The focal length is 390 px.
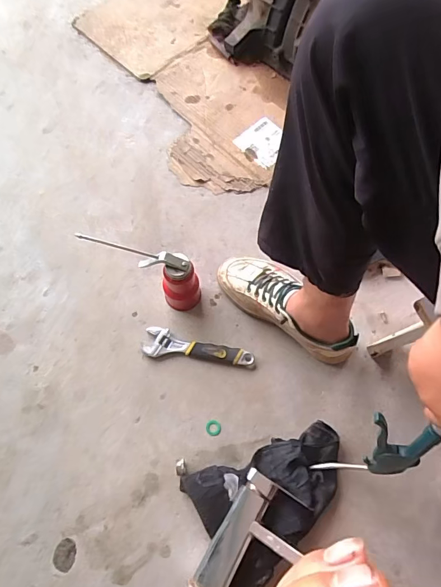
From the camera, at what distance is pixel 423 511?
1.953ft

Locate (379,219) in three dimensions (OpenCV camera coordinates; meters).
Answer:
(0.137, -0.064, 0.336)

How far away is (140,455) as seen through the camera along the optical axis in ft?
2.036

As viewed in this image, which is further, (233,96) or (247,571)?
(233,96)

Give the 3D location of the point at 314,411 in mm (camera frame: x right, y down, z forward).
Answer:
(156, 196, 649)

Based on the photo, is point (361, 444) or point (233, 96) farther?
point (233, 96)

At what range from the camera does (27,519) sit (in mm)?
594

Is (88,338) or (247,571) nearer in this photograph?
(247,571)

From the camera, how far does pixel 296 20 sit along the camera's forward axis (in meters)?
0.809

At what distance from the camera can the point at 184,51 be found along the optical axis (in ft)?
3.025

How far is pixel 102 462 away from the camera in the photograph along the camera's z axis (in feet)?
2.028

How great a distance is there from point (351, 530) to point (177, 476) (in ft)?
0.899

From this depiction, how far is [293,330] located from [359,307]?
0.166 metres

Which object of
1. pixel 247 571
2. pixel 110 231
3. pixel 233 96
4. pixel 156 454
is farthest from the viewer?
pixel 233 96

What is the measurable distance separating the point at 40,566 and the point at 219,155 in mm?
781

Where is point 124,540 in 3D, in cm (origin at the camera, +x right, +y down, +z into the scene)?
(-14.4, 37.1, 58.3)

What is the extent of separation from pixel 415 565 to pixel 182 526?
1.144ft

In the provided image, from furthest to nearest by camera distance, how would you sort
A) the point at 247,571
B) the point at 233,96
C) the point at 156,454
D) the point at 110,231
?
1. the point at 233,96
2. the point at 110,231
3. the point at 156,454
4. the point at 247,571

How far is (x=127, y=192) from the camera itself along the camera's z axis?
2.609 feet

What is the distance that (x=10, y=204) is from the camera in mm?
779

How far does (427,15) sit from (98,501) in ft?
2.285

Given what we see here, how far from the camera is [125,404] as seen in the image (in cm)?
64.5

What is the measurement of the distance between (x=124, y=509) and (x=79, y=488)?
0.259 ft
